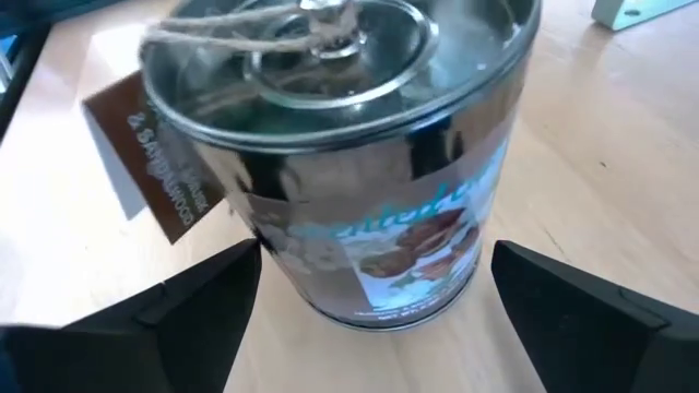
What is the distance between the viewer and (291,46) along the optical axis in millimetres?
71

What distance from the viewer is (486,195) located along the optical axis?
8.2 centimetres

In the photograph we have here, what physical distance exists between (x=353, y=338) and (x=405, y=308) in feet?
0.088

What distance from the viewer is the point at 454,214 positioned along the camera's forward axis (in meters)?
0.072

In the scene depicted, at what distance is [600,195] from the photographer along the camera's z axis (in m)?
0.133

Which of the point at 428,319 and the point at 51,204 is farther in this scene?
the point at 51,204

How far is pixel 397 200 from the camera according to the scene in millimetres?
63

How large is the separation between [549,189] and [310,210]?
0.114 meters

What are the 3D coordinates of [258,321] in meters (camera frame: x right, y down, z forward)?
(-0.032, 0.046, 0.128)

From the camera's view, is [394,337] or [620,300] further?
[394,337]

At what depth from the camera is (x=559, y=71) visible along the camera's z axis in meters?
0.177

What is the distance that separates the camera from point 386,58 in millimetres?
64

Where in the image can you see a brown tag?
(153, 174)

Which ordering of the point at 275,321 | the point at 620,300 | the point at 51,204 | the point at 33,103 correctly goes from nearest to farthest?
the point at 620,300
the point at 275,321
the point at 51,204
the point at 33,103

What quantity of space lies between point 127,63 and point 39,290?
0.589 feet

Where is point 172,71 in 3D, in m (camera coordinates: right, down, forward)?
(-0.034, -0.024, 0.068)

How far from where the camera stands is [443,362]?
110 mm

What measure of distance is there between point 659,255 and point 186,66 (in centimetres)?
15.1
